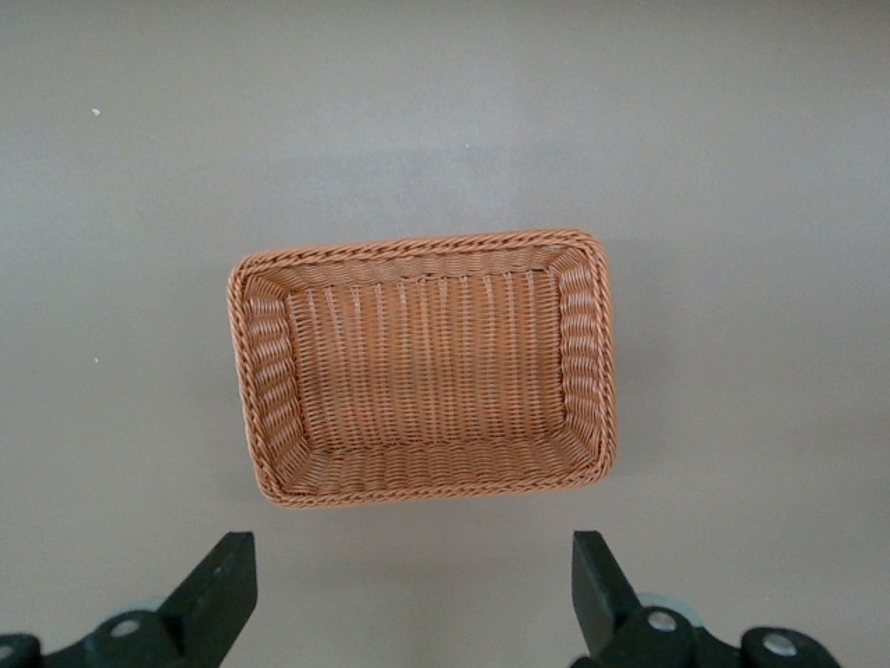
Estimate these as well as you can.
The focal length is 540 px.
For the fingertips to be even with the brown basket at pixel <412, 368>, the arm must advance 39 cm.
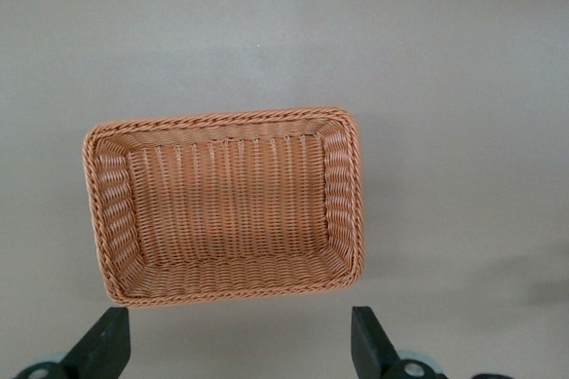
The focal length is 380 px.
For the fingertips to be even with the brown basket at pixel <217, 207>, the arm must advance 37 cm.
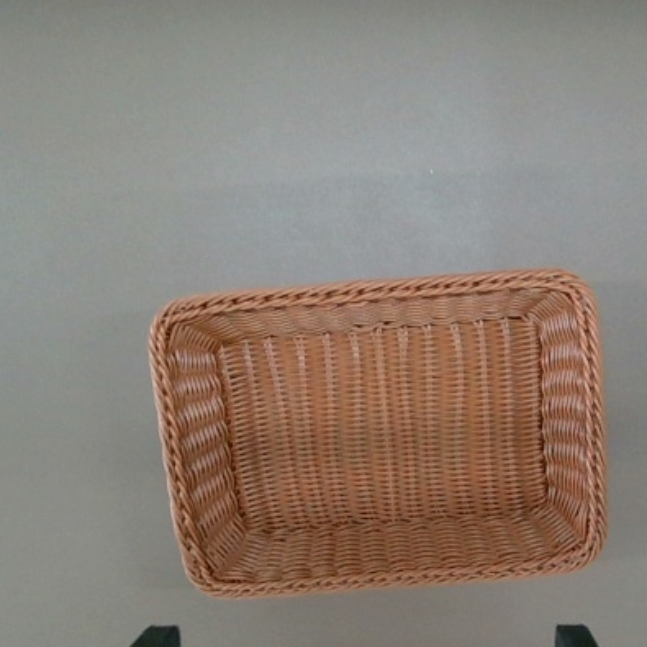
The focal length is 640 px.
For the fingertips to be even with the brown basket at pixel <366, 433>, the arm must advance 39 cm.
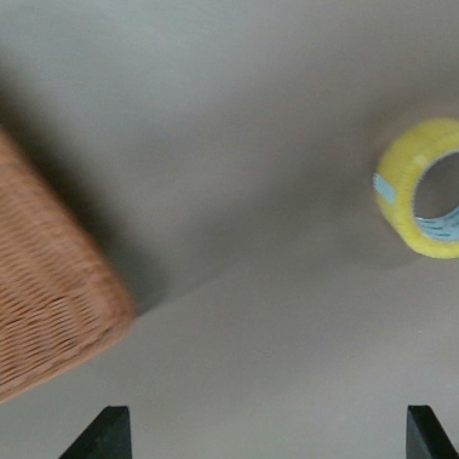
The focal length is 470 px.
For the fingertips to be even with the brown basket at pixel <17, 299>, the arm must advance 23 cm.
